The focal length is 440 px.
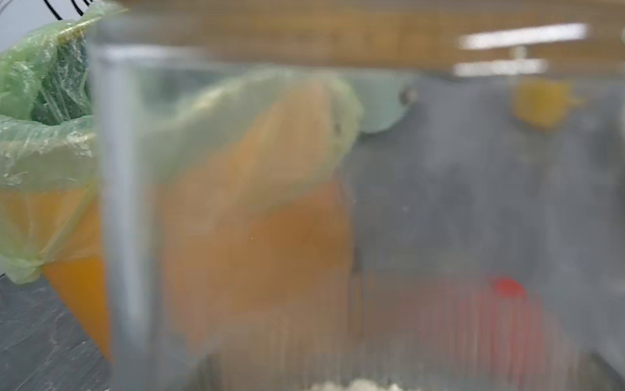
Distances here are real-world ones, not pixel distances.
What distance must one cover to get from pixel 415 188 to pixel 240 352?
0.04 meters

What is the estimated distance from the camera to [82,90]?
391 millimetres

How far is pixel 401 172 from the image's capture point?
95 mm

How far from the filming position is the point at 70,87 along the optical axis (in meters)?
0.39

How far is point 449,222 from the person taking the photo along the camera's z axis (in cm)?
9.5

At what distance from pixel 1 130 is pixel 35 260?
0.260ft

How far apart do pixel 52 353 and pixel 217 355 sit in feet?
1.61

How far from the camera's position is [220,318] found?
10.1 cm

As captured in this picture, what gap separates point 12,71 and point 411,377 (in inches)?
14.65

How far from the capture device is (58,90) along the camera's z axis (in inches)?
15.09

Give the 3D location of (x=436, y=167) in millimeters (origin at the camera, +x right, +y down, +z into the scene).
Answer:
(27, -6, 95)

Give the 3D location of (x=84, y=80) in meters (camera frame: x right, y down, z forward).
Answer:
(-0.182, -0.091, 0.392)

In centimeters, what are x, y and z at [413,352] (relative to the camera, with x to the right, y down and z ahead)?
(1.8, 2.5, 8.0)

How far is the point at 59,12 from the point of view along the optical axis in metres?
0.61

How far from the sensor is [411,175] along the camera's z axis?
9.5 centimetres

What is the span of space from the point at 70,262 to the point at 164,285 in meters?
0.20

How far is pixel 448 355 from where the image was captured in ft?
0.26
